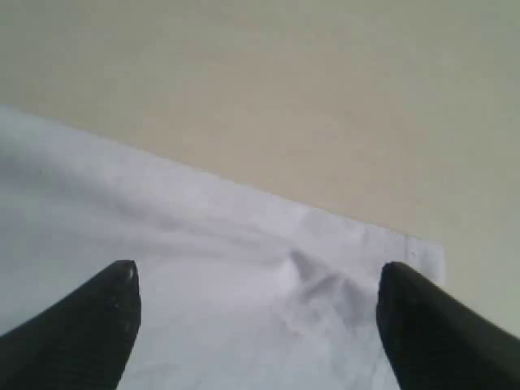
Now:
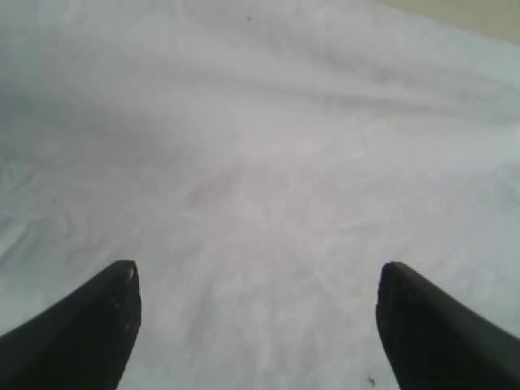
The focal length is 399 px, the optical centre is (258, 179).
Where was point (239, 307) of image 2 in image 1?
out of view
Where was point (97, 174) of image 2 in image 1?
out of view
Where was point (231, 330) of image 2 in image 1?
out of view
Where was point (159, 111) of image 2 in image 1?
out of view
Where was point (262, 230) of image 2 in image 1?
hidden
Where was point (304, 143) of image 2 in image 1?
hidden
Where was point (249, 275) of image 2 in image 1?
out of view
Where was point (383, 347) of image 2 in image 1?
on the gripper
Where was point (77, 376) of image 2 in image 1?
on the gripper
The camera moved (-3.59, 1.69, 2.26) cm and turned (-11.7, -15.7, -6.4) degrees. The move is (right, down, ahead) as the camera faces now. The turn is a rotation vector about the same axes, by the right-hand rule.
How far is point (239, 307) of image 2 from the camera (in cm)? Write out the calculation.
Match in image 1: out of view, so can't triangulate
Depth by eye ≈ 19.9 cm
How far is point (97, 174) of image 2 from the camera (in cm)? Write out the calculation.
Match in image 1: out of view, so can't triangulate
Depth by eye ≈ 17.7 cm
